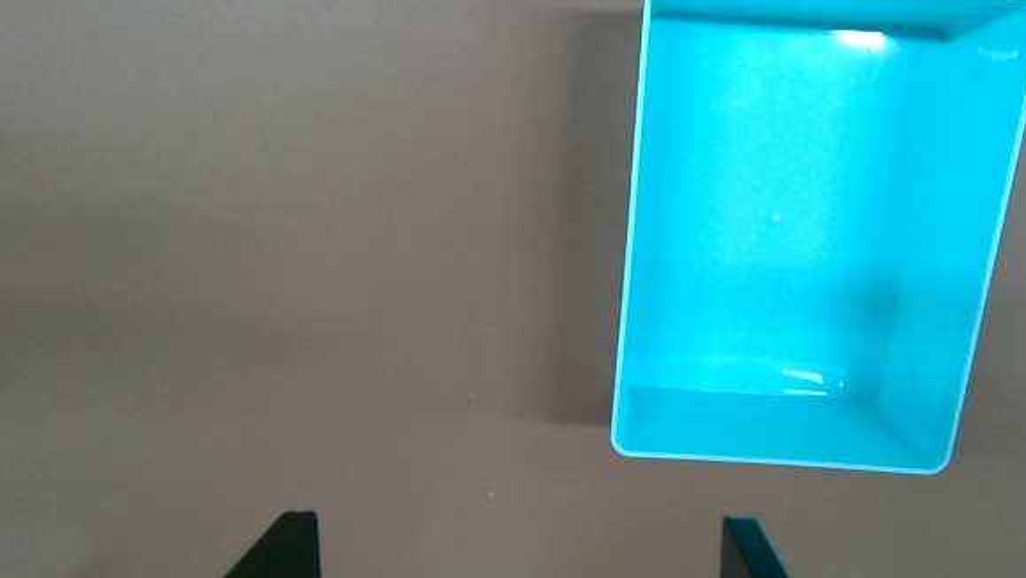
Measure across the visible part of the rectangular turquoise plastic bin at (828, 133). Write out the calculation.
True size: about 25.0 cm
Opposite edges: (630, 208), (998, 237)
Size in the image = sqrt((998 - 630)^2 + (237 - 208)^2) = 369 px
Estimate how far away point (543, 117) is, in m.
0.526
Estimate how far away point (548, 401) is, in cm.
58.7
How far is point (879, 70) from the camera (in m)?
0.507
